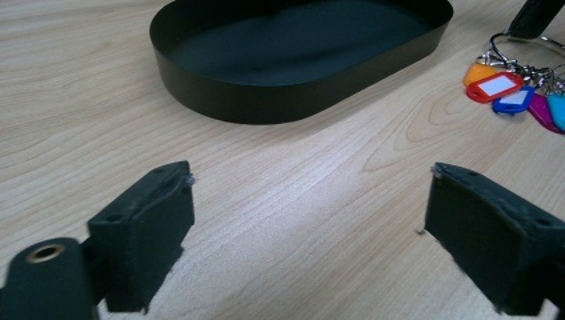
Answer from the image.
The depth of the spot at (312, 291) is 0.128 m.
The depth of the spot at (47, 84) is 0.205 m.
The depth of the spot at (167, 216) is 0.076 m.
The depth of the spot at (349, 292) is 0.129 m.
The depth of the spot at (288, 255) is 0.138 m.
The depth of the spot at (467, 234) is 0.076 m.
